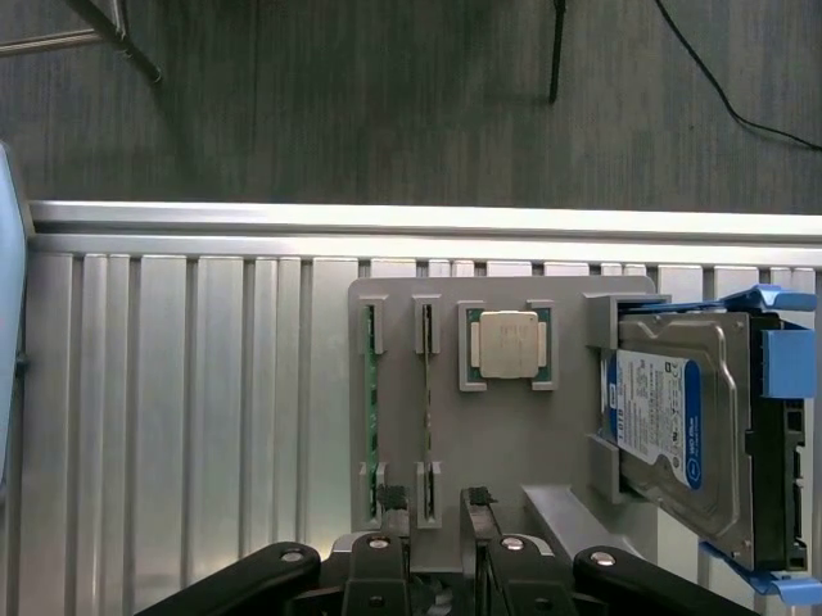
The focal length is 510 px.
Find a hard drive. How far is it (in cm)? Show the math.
Pixel: (709, 445)
Edge pixels: (701, 313), (705, 539)
Size in the image = √((705 − 701)² + (539 − 313)²) = 226 px
Actual size ≈ 10.0 cm
Distance from the camera = focal length × actual size ÷ size in the image = 510 × 10.0 ÷ 226 = 22.6 cm
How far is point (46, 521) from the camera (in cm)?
34.3
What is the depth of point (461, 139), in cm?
120.7
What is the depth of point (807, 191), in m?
1.234
